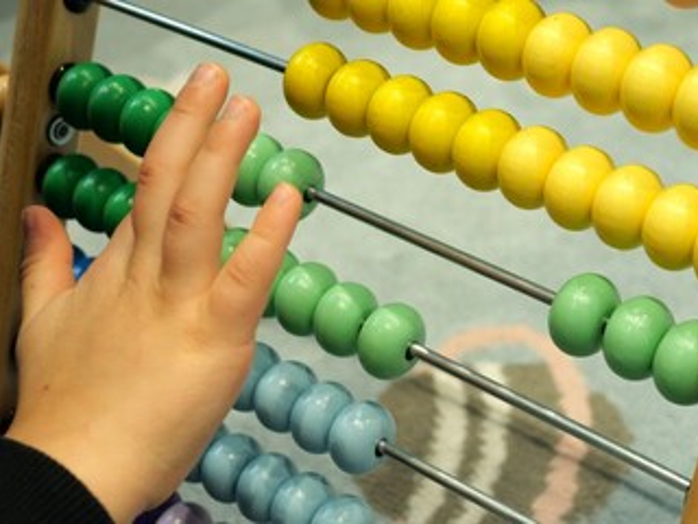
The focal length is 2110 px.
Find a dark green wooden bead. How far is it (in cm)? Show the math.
Location: (110, 105)
Endpoints: (99, 136), (123, 75)
Size in pixels = √((123 - 99)² + (136 - 75)²) = 66 px
Real size ≈ 1.9 cm
Depth = focal length · real size / size in pixels = 2110 · 1.9 / 66 = 60.7 cm
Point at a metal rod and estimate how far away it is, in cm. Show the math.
Location: (550, 418)
Endpoints: (411, 346), (688, 485)
Size in pixels = √((688 - 411)² + (485 - 346)²) = 310 px
Real size ≈ 8.2 cm
Depth = focal length · real size / size in pixels = 2110 · 8.2 / 310 = 55.8 cm
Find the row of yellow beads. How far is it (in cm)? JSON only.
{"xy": [524, 167], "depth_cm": 53.6}
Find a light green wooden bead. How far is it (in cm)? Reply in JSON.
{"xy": [688, 361], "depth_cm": 51.6}
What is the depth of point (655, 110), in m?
0.513
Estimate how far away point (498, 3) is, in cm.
54.3
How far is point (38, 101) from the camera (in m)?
0.604
